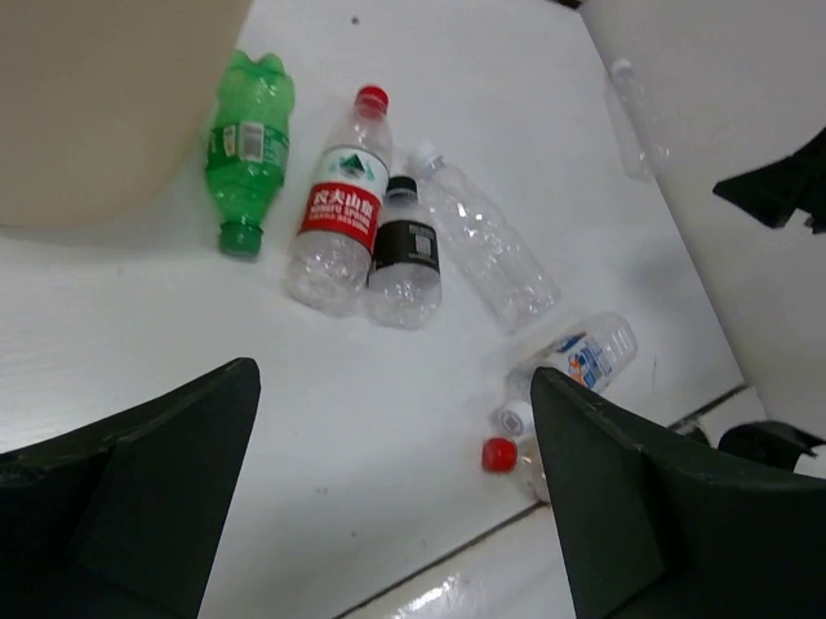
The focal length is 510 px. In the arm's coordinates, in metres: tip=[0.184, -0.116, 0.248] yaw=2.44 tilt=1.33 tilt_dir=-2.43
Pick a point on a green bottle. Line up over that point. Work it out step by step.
Green bottle: at (247, 143)
Spot straight below the gripper: (209, 458)
Gap right in the picture ≈ -0.020 m (measured parallel to the ground, though from here the point appears right of the landing spot)
Gap up in the picture ≈ 0.215 m
Picture right, in the arm's axes = (cos(yaw), sin(yaw)) = (cos(2.44), sin(2.44)) = (-0.764, 0.645)
Picture up, in the arm's axes = (-sin(yaw), cos(yaw)) = (-0.645, -0.764)
Move = gap right × picture right + gap up × picture up = -0.020 × (-0.764, 0.645) + 0.215 × (-0.645, -0.764) = (-0.123, -0.177) m
Goal = tip + move = (0.184, -0.116) + (-0.123, -0.177) = (0.061, -0.293) m
Length of the move = √((-0.123)² + (-0.177)²) = 0.216 m
Lined up before moving (within 0.02 m)? 0.216 ≥ 0.02, so no
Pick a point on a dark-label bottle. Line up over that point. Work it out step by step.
Dark-label bottle: at (404, 245)
Spot straight below the gripper: (209, 458)
Gap right in the picture ≈ 0.117 m
Gap up in the picture ≈ 0.172 m
Picture right, in the arm's axes = (cos(yaw), sin(yaw)) = (cos(2.44), sin(2.44)) = (-0.764, 0.645)
Picture up, in the arm's axes = (-sin(yaw), cos(yaw)) = (-0.645, -0.764)
Move = gap right × picture right + gap up × picture up = 0.117 × (-0.764, 0.645) + 0.172 × (-0.645, -0.764) = (-0.200, -0.056) m
Goal = tip + move = (0.184, -0.116) + (-0.200, -0.056) = (-0.016, -0.172) m
Length of the move = √((-0.200)² + (-0.056)²) = 0.208 m
Lined up before moving (within 0.02 m)? 0.208 ≥ 0.02, so no
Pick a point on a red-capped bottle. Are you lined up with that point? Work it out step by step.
Red-capped bottle: at (500, 453)
Spot straight below the gripper: (209, 458)
Gap right in the picture ≈ 0.236 m
Gap up in the picture ≈ 0.019 m
Picture right, in the arm's axes = (cos(yaw), sin(yaw)) = (cos(2.44), sin(2.44)) = (-0.764, 0.645)
Picture up, in the arm's axes = (-sin(yaw), cos(yaw)) = (-0.645, -0.764)
Move = gap right × picture right + gap up × picture up = 0.236 × (-0.764, 0.645) + 0.019 × (-0.645, -0.764) = (-0.193, 0.138) m
Goal = tip + move = (0.184, -0.116) + (-0.193, 0.138) = (-0.009, 0.022) m
Length of the move = √((-0.193)² + 0.138²) = 0.237 m
Lined up (within 0.02 m)? 0.237 ≥ 0.02, so no
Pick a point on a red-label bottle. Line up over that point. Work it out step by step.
Red-label bottle: at (341, 200)
Spot straight below the gripper: (209, 458)
Gap right in the picture ≈ 0.057 m
Gap up in the picture ≈ 0.192 m
Picture right, in the arm's axes = (cos(yaw), sin(yaw)) = (cos(2.44), sin(2.44)) = (-0.764, 0.645)
Picture up, in the arm's axes = (-sin(yaw), cos(yaw)) = (-0.645, -0.764)
Move = gap right × picture right + gap up × picture up = 0.057 × (-0.764, 0.645) + 0.192 × (-0.645, -0.764) = (-0.167, -0.110) m
Goal = tip + move = (0.184, -0.116) + (-0.167, -0.110) = (0.017, -0.226) m
Length of the move = √((-0.167)² + (-0.110)²) = 0.200 m
Lined up before moving (within 0.02 m)? 0.200 ≥ 0.02, so no
